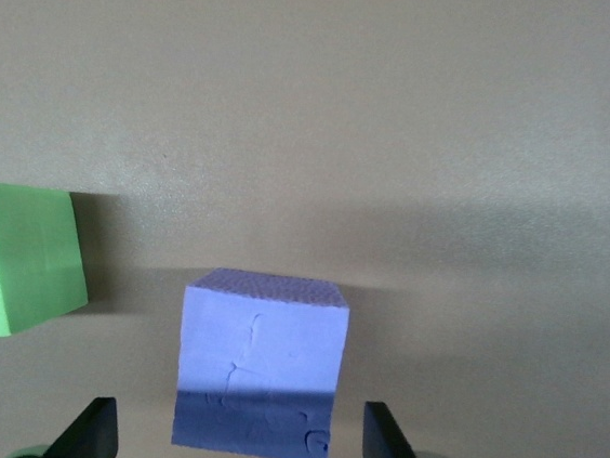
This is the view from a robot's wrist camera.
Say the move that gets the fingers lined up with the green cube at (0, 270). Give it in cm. 9.1 cm to the left, then 6.0 cm up
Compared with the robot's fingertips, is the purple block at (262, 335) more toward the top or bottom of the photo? top
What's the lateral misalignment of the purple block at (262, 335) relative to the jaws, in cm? 0.9 cm to the right
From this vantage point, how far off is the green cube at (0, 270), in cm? approx. 15.7 cm
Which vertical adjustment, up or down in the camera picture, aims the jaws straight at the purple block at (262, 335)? up
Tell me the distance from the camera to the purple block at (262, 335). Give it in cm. approx. 15.1 cm
